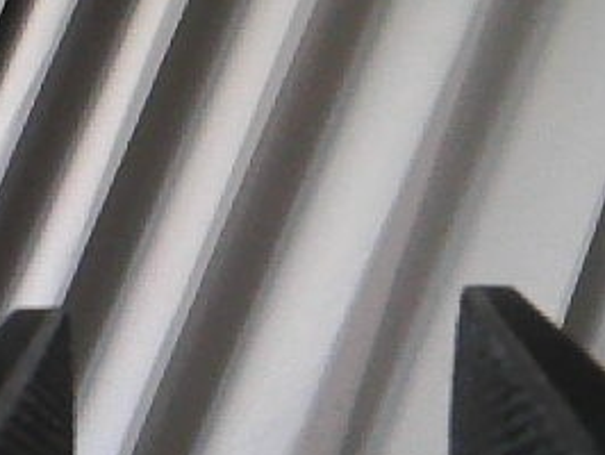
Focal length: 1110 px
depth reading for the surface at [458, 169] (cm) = 91
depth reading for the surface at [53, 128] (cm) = 80
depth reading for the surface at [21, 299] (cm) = 80
